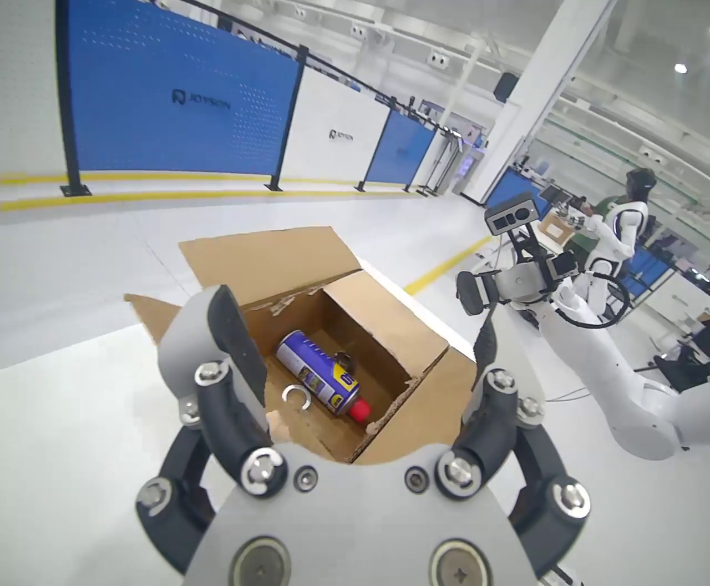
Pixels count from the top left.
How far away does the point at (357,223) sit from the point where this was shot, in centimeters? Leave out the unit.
289.5
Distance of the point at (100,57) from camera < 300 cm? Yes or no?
Yes
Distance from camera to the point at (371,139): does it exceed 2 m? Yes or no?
Yes
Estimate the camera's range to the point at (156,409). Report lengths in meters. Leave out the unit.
0.366
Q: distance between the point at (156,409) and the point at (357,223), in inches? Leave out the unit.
106.6
